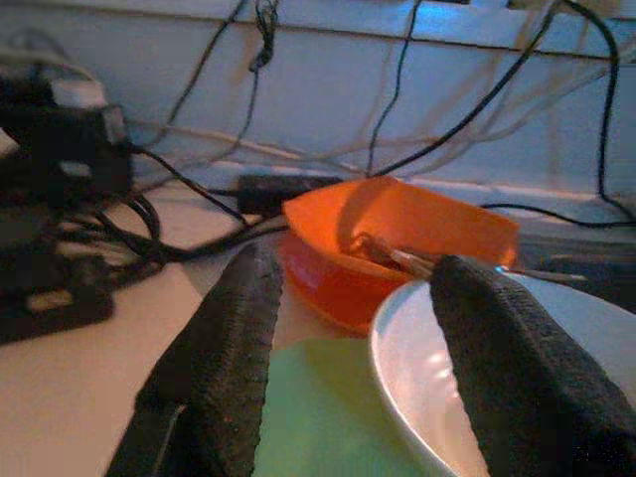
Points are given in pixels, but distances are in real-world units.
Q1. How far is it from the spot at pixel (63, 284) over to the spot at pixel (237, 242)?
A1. approximately 155 millimeters

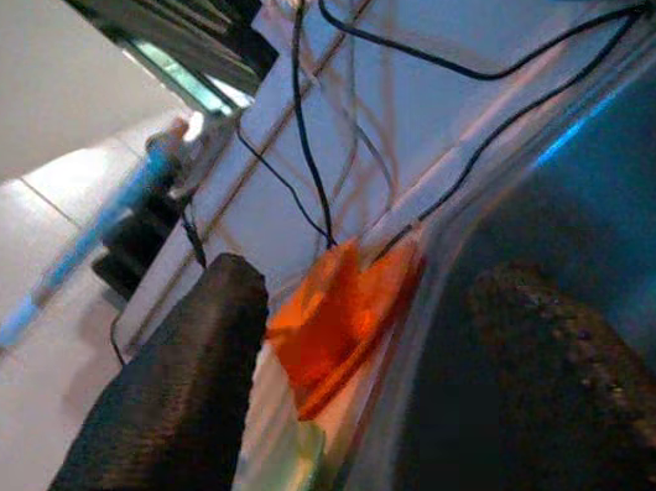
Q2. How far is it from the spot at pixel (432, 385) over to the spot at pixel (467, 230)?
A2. approximately 160 millimeters

